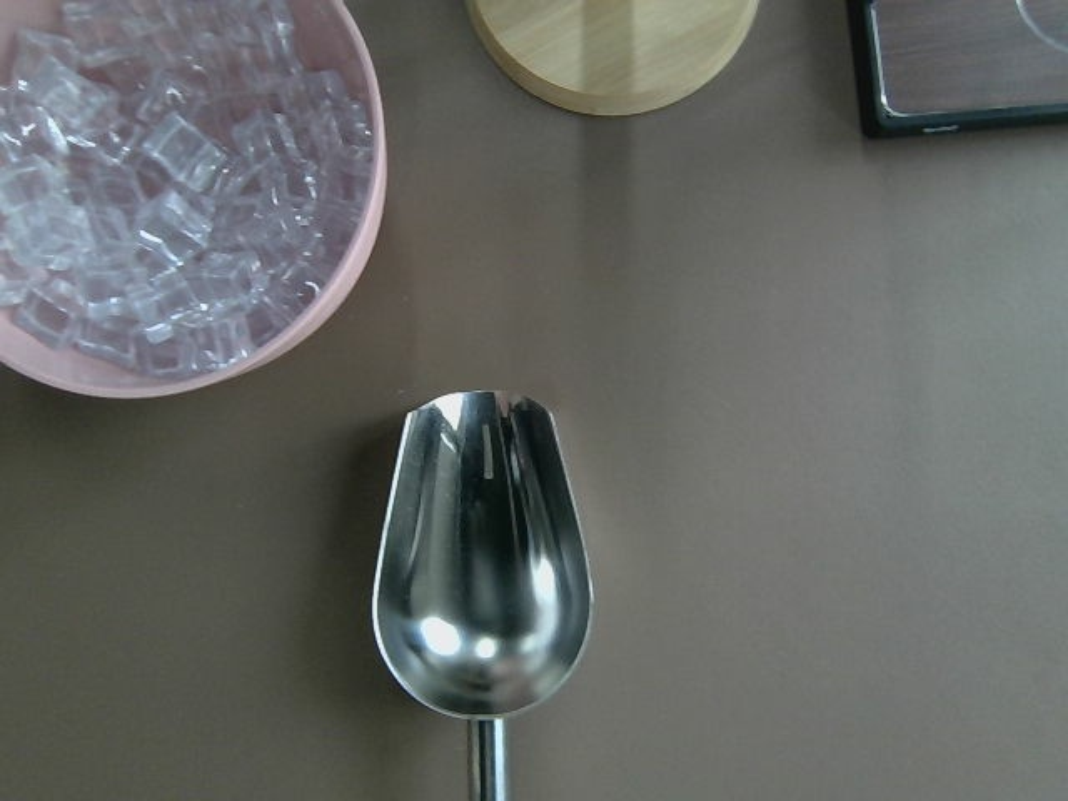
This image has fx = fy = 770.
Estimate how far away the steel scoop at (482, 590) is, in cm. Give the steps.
True size ≈ 14.4 cm
Edges: (462, 717), (515, 397)
Apparent size = sqrt((515 - 462)^2 + (717 - 397)^2) = 324 px
Depth = focal length * true size / apparent size = 770 * 14.4 / 324 = 34.2 cm
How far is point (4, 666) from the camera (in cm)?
41.8
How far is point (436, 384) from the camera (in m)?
0.400
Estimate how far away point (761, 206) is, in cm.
39.5
